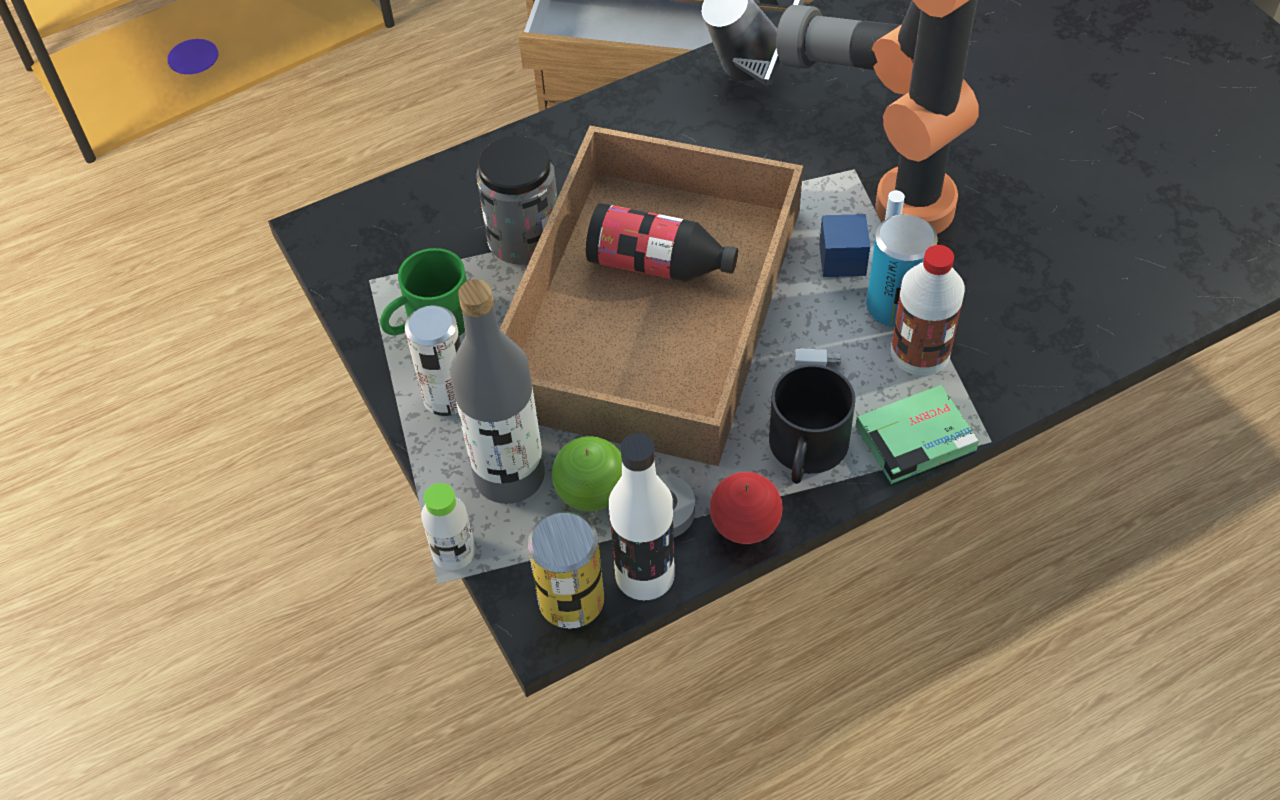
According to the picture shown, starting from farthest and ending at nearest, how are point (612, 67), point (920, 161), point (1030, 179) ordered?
point (612, 67) > point (1030, 179) > point (920, 161)

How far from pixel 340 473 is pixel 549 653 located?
3.429ft

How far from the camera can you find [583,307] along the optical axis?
172.5 centimetres

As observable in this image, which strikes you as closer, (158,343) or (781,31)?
(781,31)

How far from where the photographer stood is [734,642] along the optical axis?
2238 mm

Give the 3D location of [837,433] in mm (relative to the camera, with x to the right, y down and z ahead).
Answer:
(202, 34, 1538)

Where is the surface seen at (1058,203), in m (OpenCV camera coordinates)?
(0.500, -0.235, 1.800)

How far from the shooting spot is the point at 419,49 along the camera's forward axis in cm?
302.2

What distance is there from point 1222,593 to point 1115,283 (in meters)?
0.757

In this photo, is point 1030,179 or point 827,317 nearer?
point 827,317

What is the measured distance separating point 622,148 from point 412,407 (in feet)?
1.346

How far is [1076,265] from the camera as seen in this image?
1743 mm

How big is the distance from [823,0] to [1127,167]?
18.59 inches

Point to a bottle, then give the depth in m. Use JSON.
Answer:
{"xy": [495, 403], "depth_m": 1.432}

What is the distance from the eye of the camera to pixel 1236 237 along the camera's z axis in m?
1.760

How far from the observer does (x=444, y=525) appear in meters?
1.469

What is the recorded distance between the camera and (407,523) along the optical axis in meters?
2.377

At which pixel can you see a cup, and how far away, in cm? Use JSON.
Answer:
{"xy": [739, 33], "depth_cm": 182.5}

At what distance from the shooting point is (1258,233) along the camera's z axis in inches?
69.39
